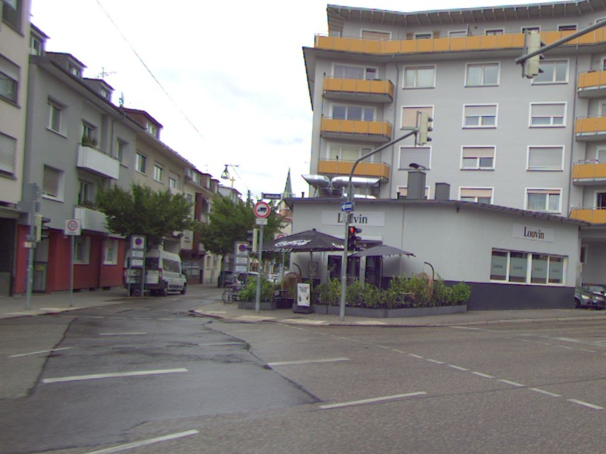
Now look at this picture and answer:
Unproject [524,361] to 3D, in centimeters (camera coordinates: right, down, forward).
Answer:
(393, 230, 977)

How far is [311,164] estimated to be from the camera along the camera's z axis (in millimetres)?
42418

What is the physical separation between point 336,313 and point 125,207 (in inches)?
585

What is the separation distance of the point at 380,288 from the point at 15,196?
16.1m

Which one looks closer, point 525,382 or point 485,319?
point 525,382

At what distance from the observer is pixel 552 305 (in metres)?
25.9

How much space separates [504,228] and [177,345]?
1676 centimetres

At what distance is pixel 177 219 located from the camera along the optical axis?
33.8 m

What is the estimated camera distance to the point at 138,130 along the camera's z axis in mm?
41033

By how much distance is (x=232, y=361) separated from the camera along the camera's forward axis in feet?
102

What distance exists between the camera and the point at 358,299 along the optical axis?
21.4 m

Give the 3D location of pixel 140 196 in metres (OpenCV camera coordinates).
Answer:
(-8.16, -1.43, 31.83)

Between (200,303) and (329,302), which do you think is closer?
(329,302)

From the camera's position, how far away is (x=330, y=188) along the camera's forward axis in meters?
28.2

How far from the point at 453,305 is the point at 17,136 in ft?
63.0

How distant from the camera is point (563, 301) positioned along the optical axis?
26.3 meters

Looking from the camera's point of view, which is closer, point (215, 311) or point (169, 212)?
point (215, 311)

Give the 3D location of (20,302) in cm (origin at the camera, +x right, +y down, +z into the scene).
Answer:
(-1000, 269, 2279)

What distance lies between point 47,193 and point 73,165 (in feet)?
7.86

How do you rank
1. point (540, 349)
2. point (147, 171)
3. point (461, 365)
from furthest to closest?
1. point (147, 171)
2. point (540, 349)
3. point (461, 365)

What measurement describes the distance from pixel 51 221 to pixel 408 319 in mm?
18782

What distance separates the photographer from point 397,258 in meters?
23.9

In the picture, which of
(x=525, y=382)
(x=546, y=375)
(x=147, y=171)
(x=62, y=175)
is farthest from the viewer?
(x=147, y=171)
